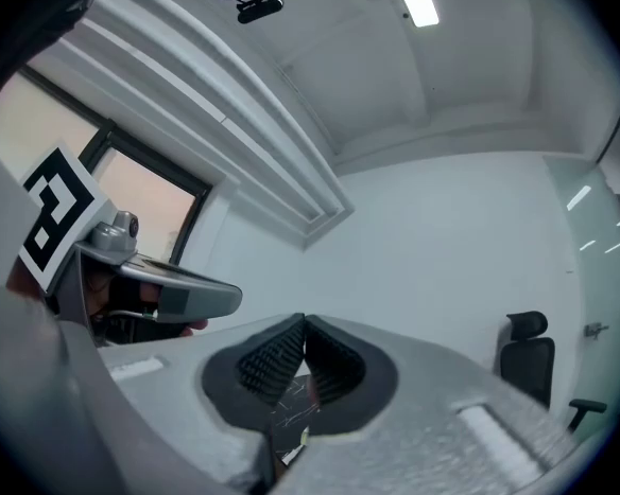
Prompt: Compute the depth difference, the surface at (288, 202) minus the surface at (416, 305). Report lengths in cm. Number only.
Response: 63.0

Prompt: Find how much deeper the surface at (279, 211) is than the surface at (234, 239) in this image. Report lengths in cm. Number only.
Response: 41.6

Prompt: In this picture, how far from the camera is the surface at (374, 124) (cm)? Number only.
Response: 195.5

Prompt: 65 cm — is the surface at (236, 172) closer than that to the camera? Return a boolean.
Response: false

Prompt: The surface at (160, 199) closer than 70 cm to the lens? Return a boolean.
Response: false

